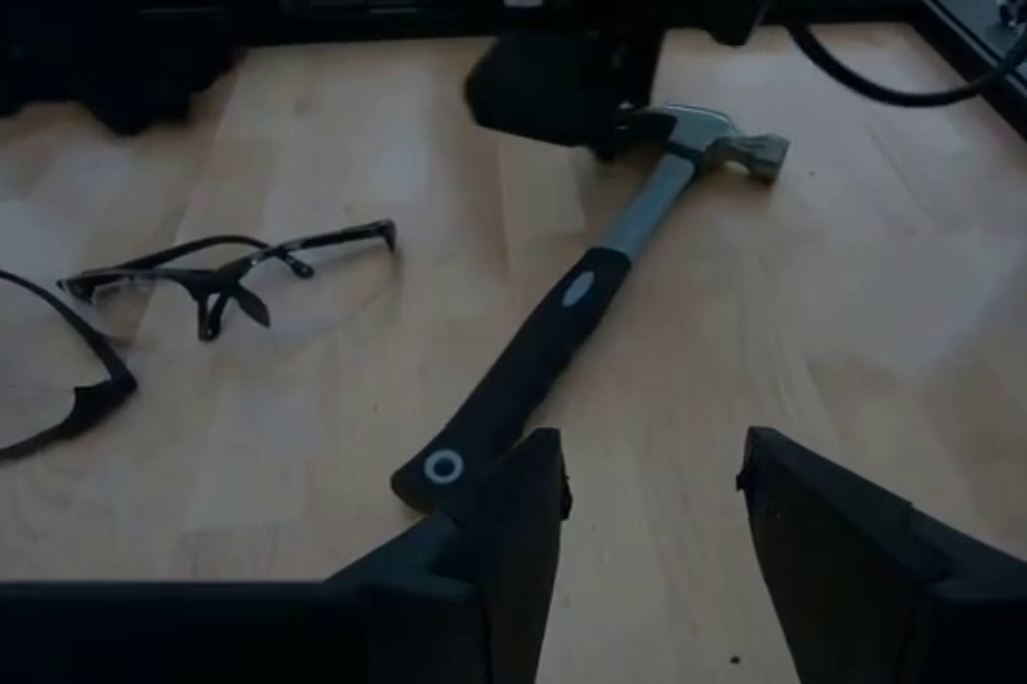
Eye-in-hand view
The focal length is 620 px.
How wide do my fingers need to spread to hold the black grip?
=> Roughly 25 millimetres.
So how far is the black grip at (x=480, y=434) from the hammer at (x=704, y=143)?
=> Roughly 216 millimetres.
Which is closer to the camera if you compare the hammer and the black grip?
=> I'd say the black grip.
